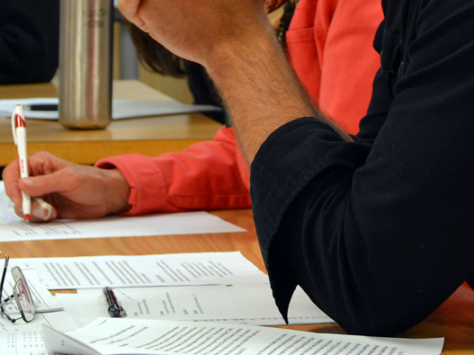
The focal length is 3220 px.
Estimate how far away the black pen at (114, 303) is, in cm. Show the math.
Edges: (103, 288), (120, 317)
Physical size parallel to the image plane ≈ 2.8 cm
Size in the image = √((120 - 103)² + (317 - 288)²) = 34 px
Distance = focal length · physical size / size in the image = 3220 · 2.8 / 34 = 265.2 cm
